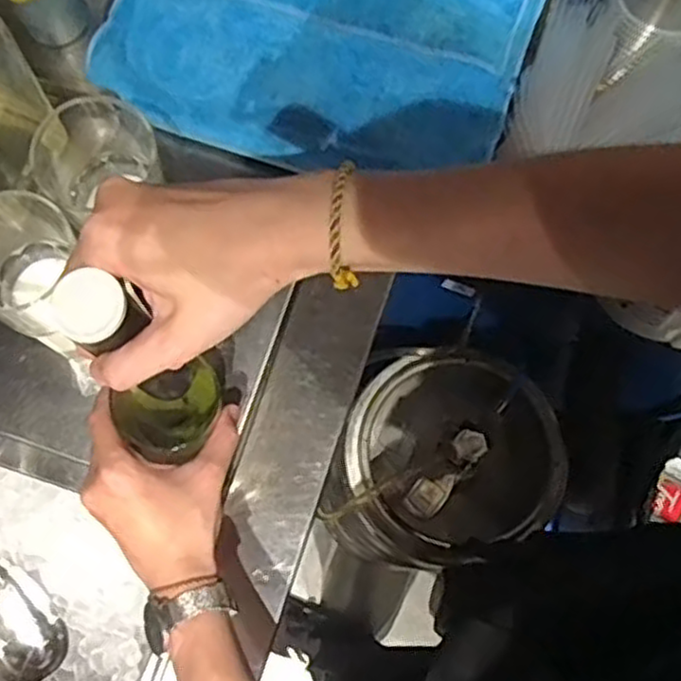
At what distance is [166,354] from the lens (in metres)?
0.315

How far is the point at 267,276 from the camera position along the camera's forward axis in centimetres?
31.1

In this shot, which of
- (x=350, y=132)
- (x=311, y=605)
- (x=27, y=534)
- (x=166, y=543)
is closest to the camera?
(x=166, y=543)

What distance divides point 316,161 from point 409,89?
10.7 centimetres

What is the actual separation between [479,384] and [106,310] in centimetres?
61.4

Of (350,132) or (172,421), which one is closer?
(172,421)

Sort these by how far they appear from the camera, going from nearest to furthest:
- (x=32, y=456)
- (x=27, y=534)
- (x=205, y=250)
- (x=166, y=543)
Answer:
(x=205, y=250) → (x=166, y=543) → (x=32, y=456) → (x=27, y=534)

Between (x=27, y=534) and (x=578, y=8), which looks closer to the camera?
(x=578, y=8)

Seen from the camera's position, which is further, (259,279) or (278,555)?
(278,555)

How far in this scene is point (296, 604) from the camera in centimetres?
124.1

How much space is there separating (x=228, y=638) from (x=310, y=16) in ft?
1.715

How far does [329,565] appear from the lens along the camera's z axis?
1.326 meters

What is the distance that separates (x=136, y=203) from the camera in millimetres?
307

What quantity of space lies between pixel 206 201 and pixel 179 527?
203 mm

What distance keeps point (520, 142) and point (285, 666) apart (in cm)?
96.8

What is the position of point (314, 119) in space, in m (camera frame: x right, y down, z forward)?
(-0.024, -0.183, 0.642)

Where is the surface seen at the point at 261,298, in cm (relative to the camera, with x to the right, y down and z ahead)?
(-3.4, -1.7, 31.5)

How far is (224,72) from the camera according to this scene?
65.0 cm

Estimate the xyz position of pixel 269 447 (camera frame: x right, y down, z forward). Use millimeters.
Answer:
(-57, 85, 573)

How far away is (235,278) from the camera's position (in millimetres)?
308

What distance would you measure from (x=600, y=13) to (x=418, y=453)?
1.511 ft

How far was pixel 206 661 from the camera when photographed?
372 mm

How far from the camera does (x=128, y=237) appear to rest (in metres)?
0.304
